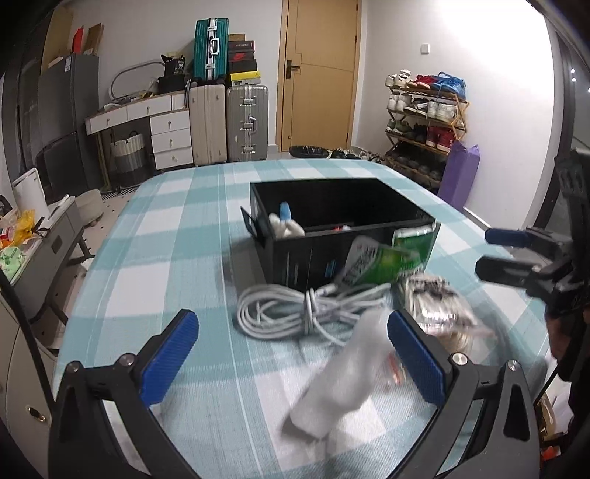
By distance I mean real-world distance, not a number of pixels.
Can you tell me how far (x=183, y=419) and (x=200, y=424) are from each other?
13mm

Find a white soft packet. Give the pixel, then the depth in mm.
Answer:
(347,380), 105 mm

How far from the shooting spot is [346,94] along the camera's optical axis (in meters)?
2.13

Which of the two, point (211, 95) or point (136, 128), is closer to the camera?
point (211, 95)

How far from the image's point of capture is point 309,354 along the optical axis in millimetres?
162

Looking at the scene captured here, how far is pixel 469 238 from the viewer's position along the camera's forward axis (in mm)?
324

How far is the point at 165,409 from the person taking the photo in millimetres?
110

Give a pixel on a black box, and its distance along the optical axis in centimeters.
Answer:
(317, 254), 17.4 centimeters

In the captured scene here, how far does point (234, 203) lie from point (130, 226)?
7.11 inches

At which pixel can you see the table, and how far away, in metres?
(159, 258), 0.239 metres

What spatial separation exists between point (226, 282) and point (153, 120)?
6.120 feet

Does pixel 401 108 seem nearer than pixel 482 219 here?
No

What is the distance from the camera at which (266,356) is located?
159 mm

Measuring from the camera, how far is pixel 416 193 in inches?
18.38

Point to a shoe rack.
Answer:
(424, 122)

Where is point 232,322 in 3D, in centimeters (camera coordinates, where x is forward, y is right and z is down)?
(18.2, -5.2, 6.7)

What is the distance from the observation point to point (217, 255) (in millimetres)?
253

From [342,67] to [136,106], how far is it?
2107mm

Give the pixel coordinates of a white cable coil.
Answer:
(295, 313)

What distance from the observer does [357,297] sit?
0.16 m

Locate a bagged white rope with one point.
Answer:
(439, 306)

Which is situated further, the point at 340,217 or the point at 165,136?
the point at 165,136

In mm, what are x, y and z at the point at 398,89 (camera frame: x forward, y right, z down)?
(1360, 838, -1247)
